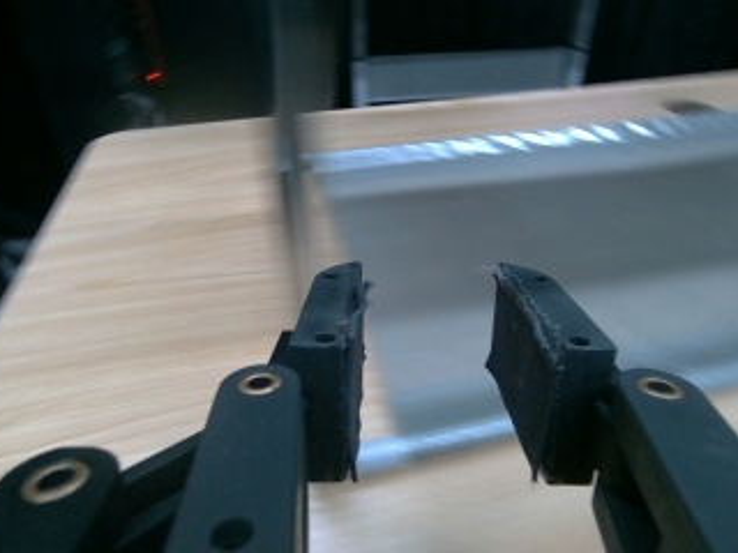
**Question:** Please estimate how far the point at <665, 302> lies from the point at <247, 296>. Measure in millimetres.
**Answer:** 217 millimeters

**Question:** Does the point at <247, 296> fall at a range of less than 200 millimeters from the camera? Reply YES or NO.
**Answer:** NO

**Question:** depth from camera for the point at <667, 344>
Measure in millimetres.
**Answer:** 229 millimeters

**Question:** Given the point at <351, 95> and the point at <70, 432>, return the one farther from the camera.
**Answer:** The point at <351, 95>

**Question:** how far away is the point at <63, 411> from the camera in this shot
Measure in millimetres.
**Answer:** 211 millimeters

**Question:** Nearer to camera: the point at <665, 302>, or the point at <47, 38>?
**Answer:** The point at <665, 302>

